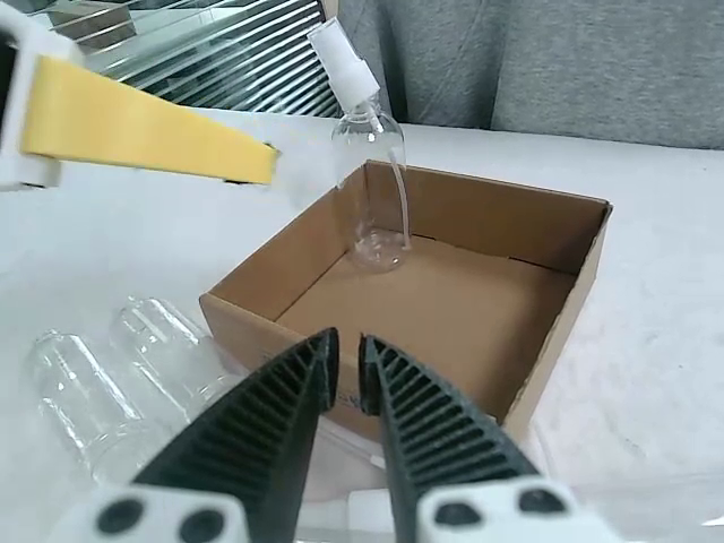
Depth reading at point x=605, y=289?
298 millimetres.
In this picture, how far from the camera is point x=123, y=324?
316 millimetres.
Point x=111, y=187 closer than 900 millimetres to the lens?
Yes.
